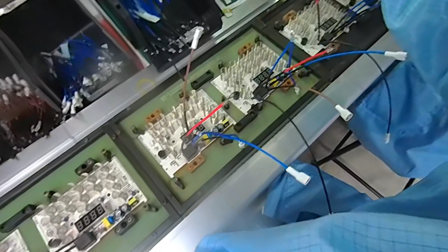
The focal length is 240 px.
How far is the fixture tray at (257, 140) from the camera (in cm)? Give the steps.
Edges: (178, 202), (311, 92)
Actual size ≈ 29.2 cm
Size in the image = √((311 − 178)² + (202 − 92)²) = 173 px
Depth = focal length × actual size ÷ size in the image = 240 × 29.2 ÷ 173 = 40.5 cm
